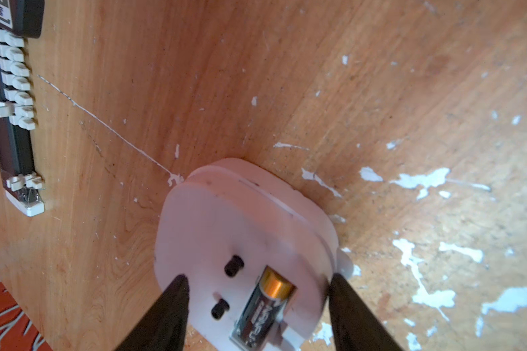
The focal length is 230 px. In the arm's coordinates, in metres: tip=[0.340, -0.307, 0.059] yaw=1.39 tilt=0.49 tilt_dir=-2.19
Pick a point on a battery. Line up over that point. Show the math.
Battery: pixel (257, 319)
Going straight down, the gripper lands at: (259, 283)
Error right in the picture ≈ 0.000 m
Error up in the picture ≈ -0.017 m
Picture right, in the arm's axes = (cos(yaw), sin(yaw)) = (cos(1.39), sin(1.39)) = (0.180, 0.984)
Picture up, in the arm's axes = (-sin(yaw), cos(yaw)) = (-0.984, 0.180)
Move = error right × picture right + error up × picture up = 0.000 × (0.180, 0.984) + (-0.017) × (-0.984, 0.180) = (0.017, -0.003) m
New position = tip + move = (0.340, -0.307) + (0.017, -0.003) = (0.357, -0.310) m
Length of the move = √(0.017² + (-0.003)²) = 0.017 m
Already lined up (within 0.02 m)? 0.017 < 0.02, so yes
